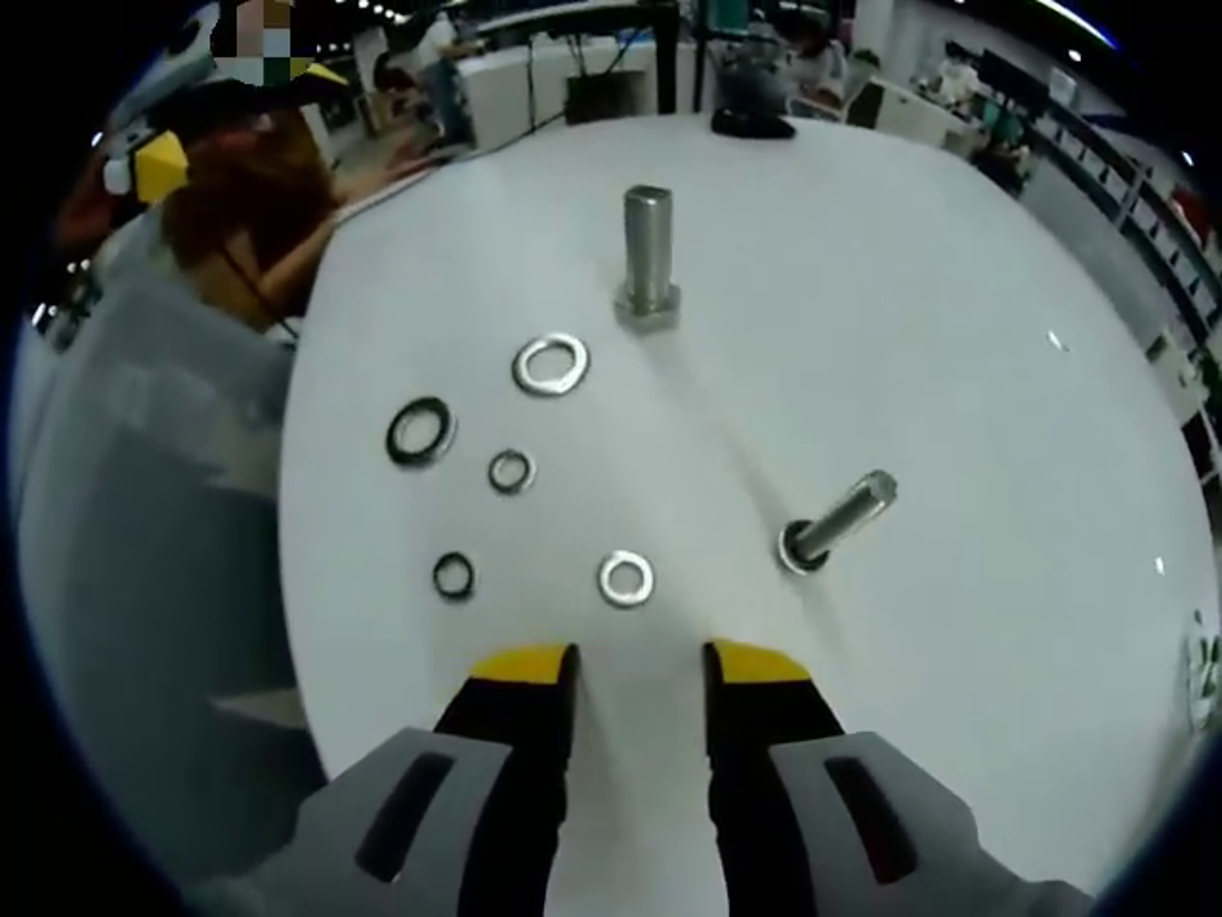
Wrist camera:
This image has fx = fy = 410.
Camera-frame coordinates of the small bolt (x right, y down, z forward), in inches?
[2.3, 0.6, 4.1]

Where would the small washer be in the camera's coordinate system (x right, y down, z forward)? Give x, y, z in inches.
[0.0, 1.5, 5.3]

